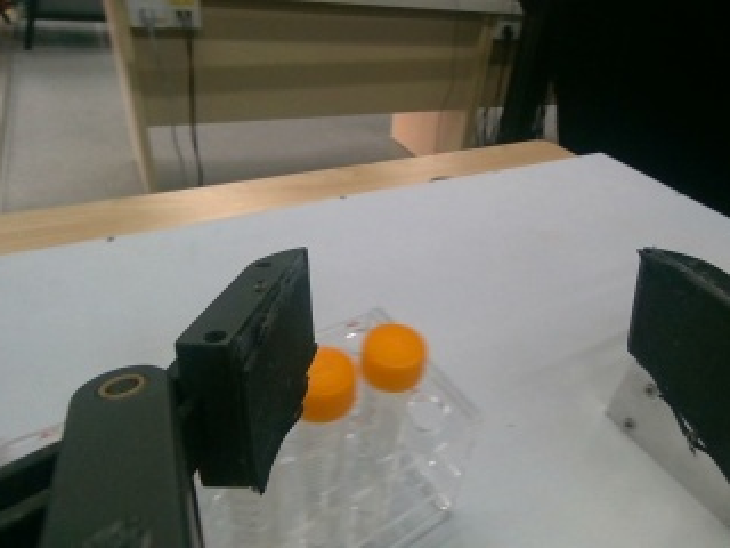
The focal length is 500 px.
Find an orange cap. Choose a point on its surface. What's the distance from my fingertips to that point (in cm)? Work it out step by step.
Where the fingertips would meet: at (465, 283), depth ≈ 11.2 cm
Orange cap: at (393, 348), depth ≈ 15.4 cm
Forward = object depth − fingertip depth = 15.4 − 11.2 = 4.2 cm
Right of the fingertips ≈ -1.9 cm
Down from the fingertips ≈ 2.1 cm
Total distance = √(forward² + right² + down²) = √(4.2² + (-1.9)² + 2.1²) = 5.1 cm
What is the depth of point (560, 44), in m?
1.493
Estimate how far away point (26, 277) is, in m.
0.333
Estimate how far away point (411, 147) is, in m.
2.299
